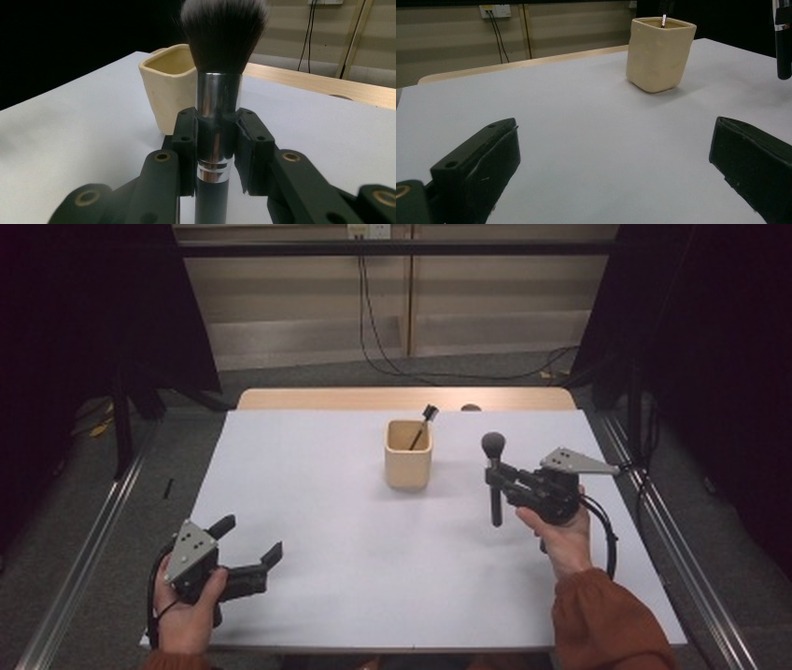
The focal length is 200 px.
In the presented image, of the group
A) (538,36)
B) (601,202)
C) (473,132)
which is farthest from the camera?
(538,36)

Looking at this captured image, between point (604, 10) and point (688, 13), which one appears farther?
point (604, 10)

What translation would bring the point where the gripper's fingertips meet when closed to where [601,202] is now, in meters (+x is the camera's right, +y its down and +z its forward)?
(-0.003, 0.074, 0.070)

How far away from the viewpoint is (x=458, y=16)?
3.832 ft

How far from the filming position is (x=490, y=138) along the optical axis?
7.2 centimetres

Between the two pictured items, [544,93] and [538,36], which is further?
[538,36]

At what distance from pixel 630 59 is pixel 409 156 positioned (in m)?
0.329

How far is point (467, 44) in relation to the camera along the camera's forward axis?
125.5cm

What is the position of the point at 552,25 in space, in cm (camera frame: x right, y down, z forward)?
(-31.0, -64.3, 149.7)

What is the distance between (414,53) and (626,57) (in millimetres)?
1291

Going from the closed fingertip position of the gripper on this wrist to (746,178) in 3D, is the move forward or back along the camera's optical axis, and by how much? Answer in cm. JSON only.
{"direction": "back", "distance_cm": 3.8}

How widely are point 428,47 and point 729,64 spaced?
147.8 centimetres

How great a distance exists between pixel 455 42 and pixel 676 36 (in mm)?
1368

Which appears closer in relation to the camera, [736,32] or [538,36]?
[736,32]

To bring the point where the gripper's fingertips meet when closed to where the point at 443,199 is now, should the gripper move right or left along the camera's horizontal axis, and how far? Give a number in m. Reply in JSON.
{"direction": "left", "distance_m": 0.053}

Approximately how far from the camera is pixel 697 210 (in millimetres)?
179

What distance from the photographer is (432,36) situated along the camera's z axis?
114.9 cm

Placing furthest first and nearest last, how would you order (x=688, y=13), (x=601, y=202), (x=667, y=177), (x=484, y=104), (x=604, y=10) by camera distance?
(x=604, y=10) → (x=688, y=13) → (x=484, y=104) → (x=667, y=177) → (x=601, y=202)

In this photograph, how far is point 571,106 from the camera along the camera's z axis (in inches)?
12.18

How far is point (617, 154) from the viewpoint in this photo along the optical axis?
9.13 inches

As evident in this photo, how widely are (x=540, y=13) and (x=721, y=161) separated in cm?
156.8

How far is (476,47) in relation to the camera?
1290mm

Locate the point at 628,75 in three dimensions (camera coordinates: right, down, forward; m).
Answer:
(0.062, -0.069, 0.375)

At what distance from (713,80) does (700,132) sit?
18.6 cm

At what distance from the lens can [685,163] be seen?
0.224 meters

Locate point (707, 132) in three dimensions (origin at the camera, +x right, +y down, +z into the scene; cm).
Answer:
(15.0, 2.7, 26.8)

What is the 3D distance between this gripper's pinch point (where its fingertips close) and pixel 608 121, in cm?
16.9
